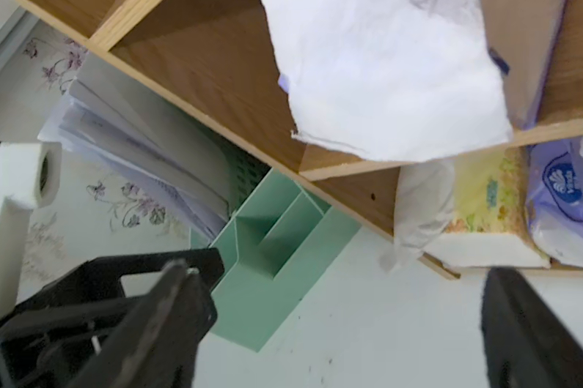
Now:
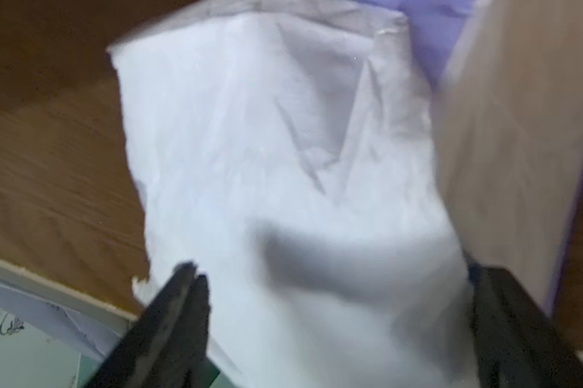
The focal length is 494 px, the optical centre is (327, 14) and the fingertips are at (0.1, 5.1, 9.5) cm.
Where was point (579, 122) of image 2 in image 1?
[551, 4]
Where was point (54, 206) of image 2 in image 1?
[220, 84]
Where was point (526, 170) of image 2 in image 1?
[523, 20]
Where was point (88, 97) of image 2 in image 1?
[235, 21]
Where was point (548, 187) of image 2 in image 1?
[535, 34]
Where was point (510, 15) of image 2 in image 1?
out of view
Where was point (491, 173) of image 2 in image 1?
[505, 15]
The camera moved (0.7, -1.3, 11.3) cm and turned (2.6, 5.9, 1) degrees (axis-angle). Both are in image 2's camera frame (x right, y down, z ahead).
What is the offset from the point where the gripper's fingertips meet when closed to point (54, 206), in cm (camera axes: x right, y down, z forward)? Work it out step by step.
In image 1: (220, 84)
Lens distortion: small
With the camera's turn undone = (220, 84) rotated by (-2.6, -5.9, -1) degrees = (166, 112)
Parallax in x = 166 - 54 = 112 px
Pixels from centre = 166 - 327 = -161 px
Depth = (focal length * move right - pixels from centre * move ahead) / parallax = (494 * 0.7 - (-161) * 11.3) / 112 = (345.8 - (-1819.3)) / 112 = 2165.1 / 112 = 19.3 cm
Right of the camera ~ -10.6 cm
Down from the camera ~ 7.1 cm
From the fingertips = (right, down, depth) - fingertips = (-10.6, 7.1, 19.3) - (0.1, 5.1, 9.5) = (-10.7, 2.0, 9.8) cm
Between the fingers? no
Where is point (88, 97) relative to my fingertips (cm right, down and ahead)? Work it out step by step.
In image 1: (235, 21)
Lens distortion: small
With the camera's turn undone = (235, 21) rotated by (-2.6, -5.9, -1) degrees = (181, 46)
Parallax in x = 181 - 88 = 93 px
Pixels from centre = 181 - 327 = -146 px
Depth = (focal length * move right - pixels from centre * move ahead) / parallax = (494 * 0.7 - (-146) * 11.3) / 93 = (345.8 - (-1649.8)) / 93 = 1995.6 / 93 = 21.5 cm
Right of the camera ~ -10.4 cm
Down from the camera ~ 3.4 cm
From the fingertips = (right, down, depth) - fingertips = (-10.4, 3.4, 21.5) - (0.1, 5.1, 9.5) = (-10.5, -1.7, 12.0) cm
Between the fingers? no
